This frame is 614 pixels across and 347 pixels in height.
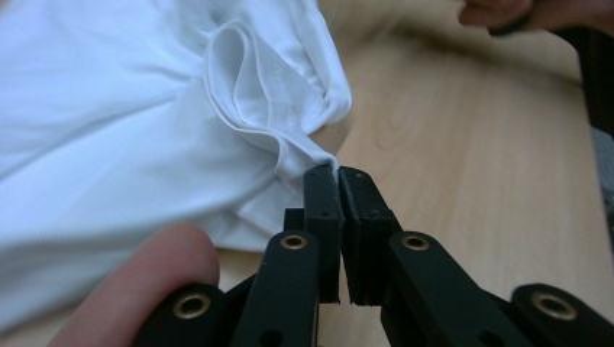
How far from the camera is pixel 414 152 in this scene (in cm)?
18.2

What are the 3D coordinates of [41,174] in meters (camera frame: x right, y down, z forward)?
(-0.104, 0.000, 0.122)

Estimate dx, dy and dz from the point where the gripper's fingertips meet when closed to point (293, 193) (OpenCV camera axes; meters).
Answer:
(-0.016, 0.001, 0.023)

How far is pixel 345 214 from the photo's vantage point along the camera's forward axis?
0.09m

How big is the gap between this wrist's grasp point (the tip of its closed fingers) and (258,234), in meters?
0.04

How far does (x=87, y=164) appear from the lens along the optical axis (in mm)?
131

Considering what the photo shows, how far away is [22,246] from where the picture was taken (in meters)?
0.10

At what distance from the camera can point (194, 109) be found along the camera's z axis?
16.4 centimetres

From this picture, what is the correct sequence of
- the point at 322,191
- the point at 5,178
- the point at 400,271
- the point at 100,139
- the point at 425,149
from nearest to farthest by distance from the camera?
the point at 400,271 < the point at 322,191 < the point at 5,178 < the point at 100,139 < the point at 425,149

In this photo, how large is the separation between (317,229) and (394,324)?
0.090ft

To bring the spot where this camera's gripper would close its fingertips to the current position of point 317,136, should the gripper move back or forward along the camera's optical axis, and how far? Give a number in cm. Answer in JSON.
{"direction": "forward", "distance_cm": 5.5}

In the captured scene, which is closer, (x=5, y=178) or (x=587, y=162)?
(x=5, y=178)

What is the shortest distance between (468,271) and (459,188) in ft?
0.16

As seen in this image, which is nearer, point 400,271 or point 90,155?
point 400,271

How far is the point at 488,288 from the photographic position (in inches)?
5.33

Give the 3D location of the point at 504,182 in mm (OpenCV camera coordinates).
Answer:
(114, 5, 180)

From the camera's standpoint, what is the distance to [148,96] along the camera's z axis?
17.2 cm

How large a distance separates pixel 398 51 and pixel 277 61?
0.12 meters

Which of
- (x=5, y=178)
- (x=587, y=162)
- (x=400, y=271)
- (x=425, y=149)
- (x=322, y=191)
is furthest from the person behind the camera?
(x=587, y=162)

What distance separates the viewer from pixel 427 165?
0.18 meters

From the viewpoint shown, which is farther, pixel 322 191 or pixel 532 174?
pixel 532 174

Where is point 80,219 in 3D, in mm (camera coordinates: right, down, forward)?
(-76, 15, 105)

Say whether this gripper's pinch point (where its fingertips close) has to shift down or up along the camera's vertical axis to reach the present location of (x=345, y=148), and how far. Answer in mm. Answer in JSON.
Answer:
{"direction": "up", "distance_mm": 22}

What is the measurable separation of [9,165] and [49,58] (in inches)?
3.44

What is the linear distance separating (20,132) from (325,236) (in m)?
0.14

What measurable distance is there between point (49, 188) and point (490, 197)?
0.20 m

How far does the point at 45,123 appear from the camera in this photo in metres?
0.14
